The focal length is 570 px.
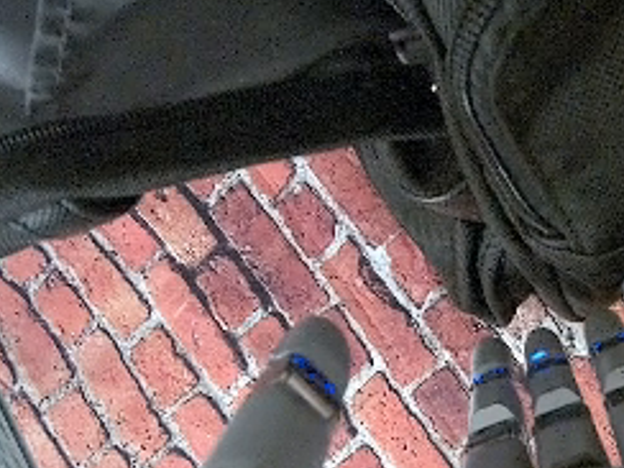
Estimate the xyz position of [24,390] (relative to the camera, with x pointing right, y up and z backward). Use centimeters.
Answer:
(-37.2, -20.4, -91.1)

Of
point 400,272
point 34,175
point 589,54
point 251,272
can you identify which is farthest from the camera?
point 251,272

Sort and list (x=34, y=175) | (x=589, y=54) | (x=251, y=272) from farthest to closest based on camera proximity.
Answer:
(x=251, y=272)
(x=34, y=175)
(x=589, y=54)

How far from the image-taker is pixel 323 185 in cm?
75.9

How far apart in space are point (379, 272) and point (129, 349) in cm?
35.7

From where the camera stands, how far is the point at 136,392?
83.7 centimetres

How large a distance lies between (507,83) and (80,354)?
0.86 meters

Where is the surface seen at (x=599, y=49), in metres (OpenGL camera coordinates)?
(0.055, 0.034, -0.106)

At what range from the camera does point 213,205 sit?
2.691 feet

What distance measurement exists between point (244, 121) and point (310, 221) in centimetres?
60.6

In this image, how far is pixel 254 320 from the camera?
2.559ft

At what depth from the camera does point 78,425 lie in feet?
2.83

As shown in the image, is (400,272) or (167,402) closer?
(400,272)

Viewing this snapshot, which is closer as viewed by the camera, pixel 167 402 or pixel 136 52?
pixel 136 52

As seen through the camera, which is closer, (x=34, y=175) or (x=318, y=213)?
(x=34, y=175)

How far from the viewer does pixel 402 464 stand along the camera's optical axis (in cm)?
66.3

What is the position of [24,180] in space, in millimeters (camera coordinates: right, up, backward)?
(-57, 9, -148)

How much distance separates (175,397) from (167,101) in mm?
705

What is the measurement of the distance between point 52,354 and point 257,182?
0.36 m

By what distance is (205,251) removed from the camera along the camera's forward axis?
2.688ft

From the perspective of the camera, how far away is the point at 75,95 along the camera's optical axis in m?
0.16

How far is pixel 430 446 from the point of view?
65.0 cm

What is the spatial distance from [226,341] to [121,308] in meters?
0.16
